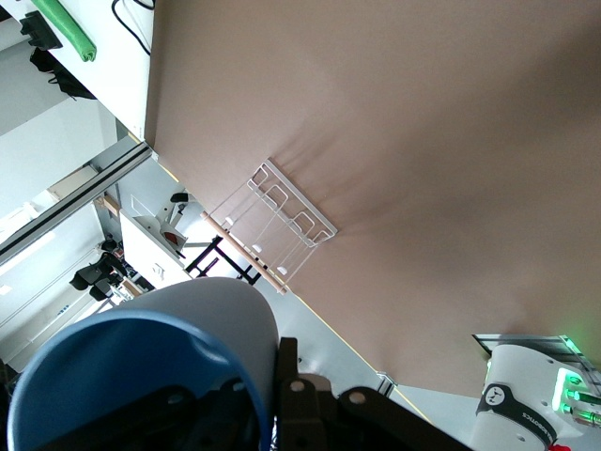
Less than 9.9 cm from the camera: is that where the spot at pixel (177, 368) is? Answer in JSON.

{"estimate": false}

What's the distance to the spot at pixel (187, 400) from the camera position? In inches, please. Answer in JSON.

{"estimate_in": 4}

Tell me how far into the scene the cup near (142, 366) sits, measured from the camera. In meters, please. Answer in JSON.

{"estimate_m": 0.17}

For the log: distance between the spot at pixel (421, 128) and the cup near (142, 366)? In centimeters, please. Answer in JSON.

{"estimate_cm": 47}

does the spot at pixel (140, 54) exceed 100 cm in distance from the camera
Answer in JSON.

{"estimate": false}

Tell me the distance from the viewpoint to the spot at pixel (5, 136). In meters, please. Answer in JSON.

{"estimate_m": 2.03}

